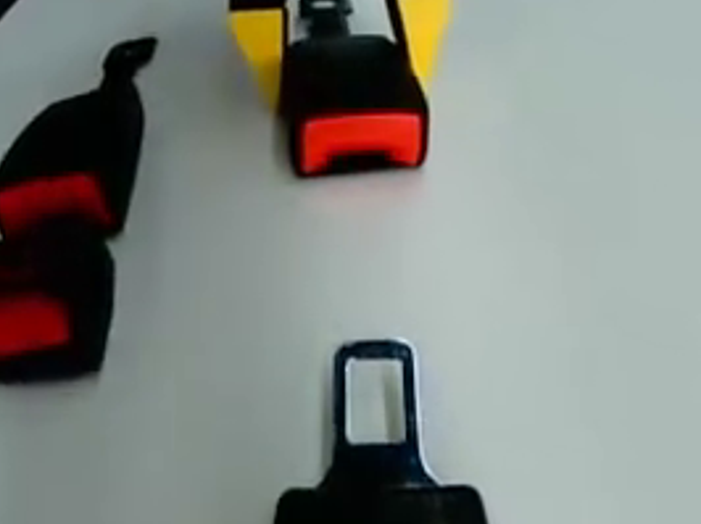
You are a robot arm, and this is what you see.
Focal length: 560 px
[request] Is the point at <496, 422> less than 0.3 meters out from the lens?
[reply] Yes
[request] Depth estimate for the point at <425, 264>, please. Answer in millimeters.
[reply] 181 millimeters
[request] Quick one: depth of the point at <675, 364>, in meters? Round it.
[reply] 0.15 meters
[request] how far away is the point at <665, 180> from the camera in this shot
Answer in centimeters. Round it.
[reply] 21 centimeters
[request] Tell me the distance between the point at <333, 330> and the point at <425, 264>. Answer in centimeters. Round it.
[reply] 4 centimeters
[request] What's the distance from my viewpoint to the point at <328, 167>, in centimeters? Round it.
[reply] 20 centimeters
